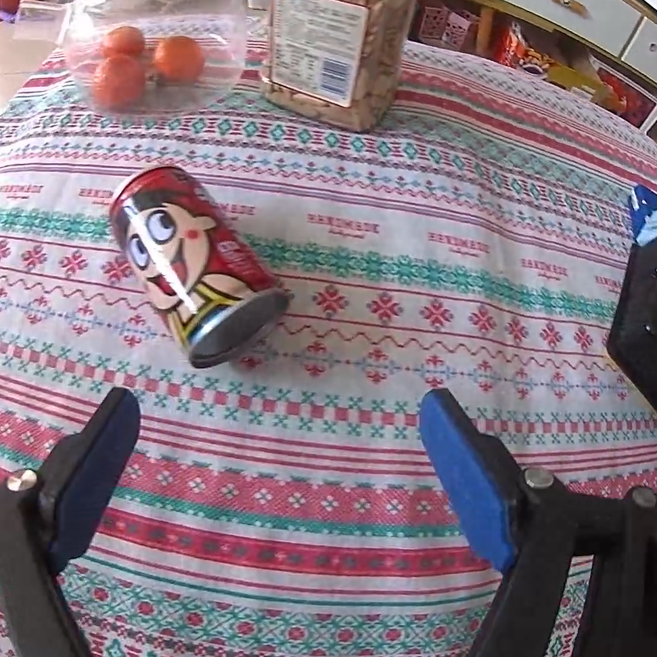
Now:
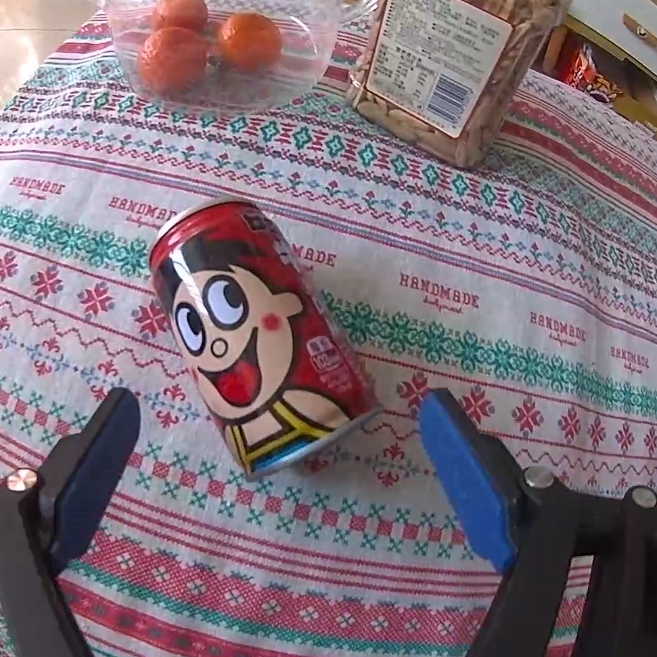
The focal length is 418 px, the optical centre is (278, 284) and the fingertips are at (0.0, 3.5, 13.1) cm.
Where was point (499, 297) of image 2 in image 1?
[398, 223]
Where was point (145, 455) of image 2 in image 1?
[116, 370]
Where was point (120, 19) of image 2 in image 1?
[75, 54]
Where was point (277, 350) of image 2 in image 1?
[197, 250]
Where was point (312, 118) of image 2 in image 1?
[232, 111]
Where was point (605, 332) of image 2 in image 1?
[512, 247]
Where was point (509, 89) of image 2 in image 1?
[389, 61]
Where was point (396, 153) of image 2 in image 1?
[302, 128]
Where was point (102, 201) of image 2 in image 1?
[73, 193]
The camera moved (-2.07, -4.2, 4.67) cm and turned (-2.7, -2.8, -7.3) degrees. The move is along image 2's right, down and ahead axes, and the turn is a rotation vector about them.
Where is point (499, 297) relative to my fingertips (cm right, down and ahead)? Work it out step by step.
Same point in image 1: (398, 223)
Lens distortion: noticeable, but triangulation still works here
Without the rotation = (398, 223) rotated by (2.7, 2.8, 7.3) degrees = (430, 219)
Disparity in y = 219 - 297 = -78 px
Pixels from centre = 219 - 284 = -65 px
Depth = (focal length * move down - pixels from centre * move ahead) / disparity = (418 * (-4.2) - (-65) * 4.67) / (-78) = (-1755.6 - (-303.55)) / (-78) = -1452.05 / (-78) = 18.6 cm
Right of the camera ~ 10.9 cm
Down from the camera ~ 0.6 cm
Offset = (right, down, depth) - fingertips = (10.9, 0.6, 18.6) - (0.0, 3.5, 13.1) = (10.9, -2.9, 5.5) cm
Between the fingers? no
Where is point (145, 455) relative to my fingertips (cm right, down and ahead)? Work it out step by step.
Same point in image 1: (116, 370)
Lens distortion: too large to triangulate
Estimated depth ~ 14.3 cm
Right of the camera ~ -5.0 cm
Down from the camera ~ 6.4 cm
Offset = (right, down, depth) - fingertips = (-5.0, 6.4, 14.3) - (0.0, 3.5, 13.1) = (-5.0, 2.9, 1.2) cm
Between the fingers? no
